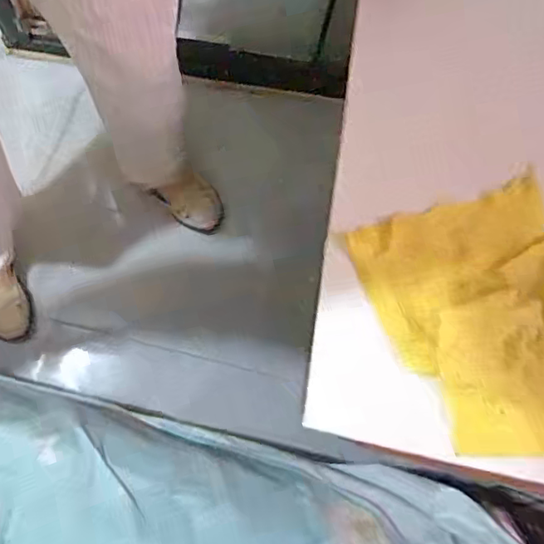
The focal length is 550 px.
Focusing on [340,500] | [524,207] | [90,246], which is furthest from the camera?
[90,246]

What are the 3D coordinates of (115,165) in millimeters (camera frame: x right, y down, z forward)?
(-338, -229, 1130)

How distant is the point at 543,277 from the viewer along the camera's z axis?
55.9 centimetres

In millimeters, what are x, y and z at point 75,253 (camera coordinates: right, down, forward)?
(-406, -38, 1086)

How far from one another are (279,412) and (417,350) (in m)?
0.57

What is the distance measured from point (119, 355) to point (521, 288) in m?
0.75

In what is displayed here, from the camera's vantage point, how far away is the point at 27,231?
3.428 feet

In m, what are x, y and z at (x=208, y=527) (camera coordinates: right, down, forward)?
(-0.074, 0.268, 0.622)

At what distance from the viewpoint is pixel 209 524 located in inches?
24.62

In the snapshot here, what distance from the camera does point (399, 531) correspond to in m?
0.65

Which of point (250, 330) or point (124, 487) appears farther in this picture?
point (250, 330)

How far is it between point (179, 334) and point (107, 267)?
7.91 inches

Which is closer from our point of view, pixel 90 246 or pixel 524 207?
pixel 524 207

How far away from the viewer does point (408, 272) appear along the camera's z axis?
546 mm

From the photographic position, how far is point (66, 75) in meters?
1.08

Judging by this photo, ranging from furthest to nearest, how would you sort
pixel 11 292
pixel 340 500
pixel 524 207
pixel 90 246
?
pixel 90 246 > pixel 11 292 > pixel 340 500 > pixel 524 207

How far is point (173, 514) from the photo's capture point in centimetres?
61.8

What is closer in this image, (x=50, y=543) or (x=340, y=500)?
(x=50, y=543)

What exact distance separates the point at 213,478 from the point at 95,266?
1.887 feet

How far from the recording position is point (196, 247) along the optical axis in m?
1.15

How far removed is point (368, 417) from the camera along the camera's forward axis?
53.3 cm

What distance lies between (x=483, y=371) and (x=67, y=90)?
94.9 centimetres

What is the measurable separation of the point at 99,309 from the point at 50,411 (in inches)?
17.53
